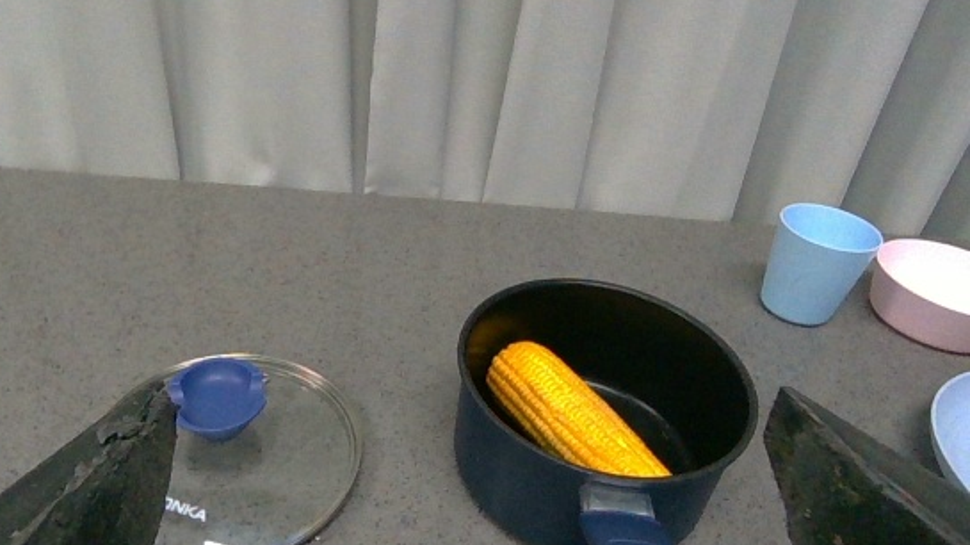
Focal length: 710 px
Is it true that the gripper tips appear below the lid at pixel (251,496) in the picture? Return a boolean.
False
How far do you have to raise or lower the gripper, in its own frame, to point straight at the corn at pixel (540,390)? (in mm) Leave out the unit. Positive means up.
-203
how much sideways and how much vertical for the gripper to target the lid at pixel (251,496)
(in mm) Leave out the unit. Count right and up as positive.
[-96, -249]
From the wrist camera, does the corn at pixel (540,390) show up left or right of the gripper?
right
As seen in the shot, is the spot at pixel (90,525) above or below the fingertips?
Below
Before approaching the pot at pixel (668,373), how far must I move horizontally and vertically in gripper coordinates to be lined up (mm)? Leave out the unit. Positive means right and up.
[164, -216]
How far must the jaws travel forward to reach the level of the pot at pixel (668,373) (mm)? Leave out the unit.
287
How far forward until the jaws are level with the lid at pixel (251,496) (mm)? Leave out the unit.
214
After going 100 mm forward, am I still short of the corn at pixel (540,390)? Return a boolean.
True
